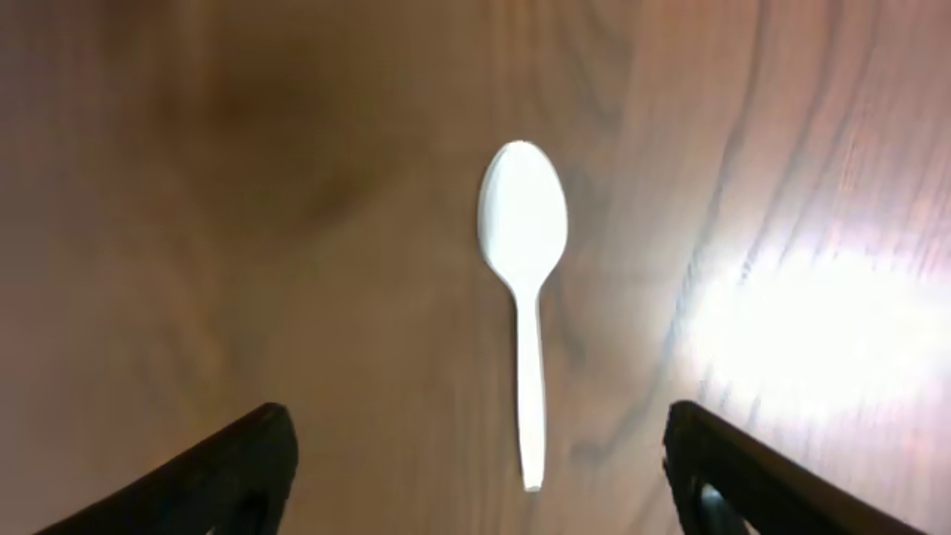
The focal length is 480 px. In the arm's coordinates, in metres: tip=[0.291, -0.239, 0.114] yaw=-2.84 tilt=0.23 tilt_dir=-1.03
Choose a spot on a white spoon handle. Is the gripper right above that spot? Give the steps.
White spoon handle: pixel (526, 303)
Where the gripper would land: (488, 285)
Error right in the picture ≈ 0.018 m
Error up in the picture ≈ -0.008 m
Picture right, in the arm's axes = (cos(yaw), sin(yaw)) = (cos(-2.84), sin(-2.84)) = (-0.955, -0.297)
Picture up, in the arm's axes = (-sin(yaw), cos(yaw)) = (0.297, -0.955)
Move = error right × picture right + error up × picture up = 0.018 × (-0.955, -0.297) + (-0.008) × (0.297, -0.955) = (-0.020, 0.002) m
New position = tip + move = (0.291, -0.239) + (-0.020, 0.002) = (0.271, -0.237) m
Distance to move = √((-0.020)² + 0.002²) = 0.02010 m
Lined up (within 0.02 m)? 0.02010 ≥ 0.02, so no
